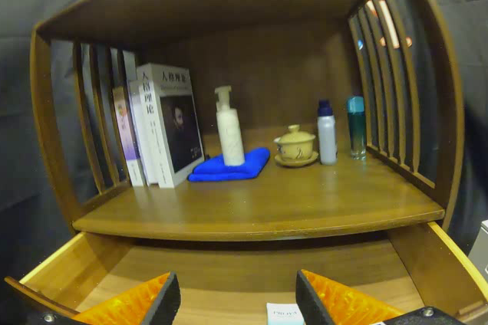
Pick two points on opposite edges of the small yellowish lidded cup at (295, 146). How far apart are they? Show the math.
Actual span ≈ 7.4 cm
Edges: (275, 146), (314, 146)
Span in the image = 314 - 275 = 39 px
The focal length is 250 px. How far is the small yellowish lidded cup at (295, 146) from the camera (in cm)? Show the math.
Depth = focal length · actual span / span in the image = 250 · 7.4 / 39 = 47.4 cm
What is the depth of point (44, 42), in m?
0.268
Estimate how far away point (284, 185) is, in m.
0.390
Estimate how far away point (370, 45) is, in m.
0.359
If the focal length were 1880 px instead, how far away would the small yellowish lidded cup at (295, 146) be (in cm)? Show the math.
Depth = focal length · actual span / span in the image = 1880 · 7.4 / 39 = 356.7 cm
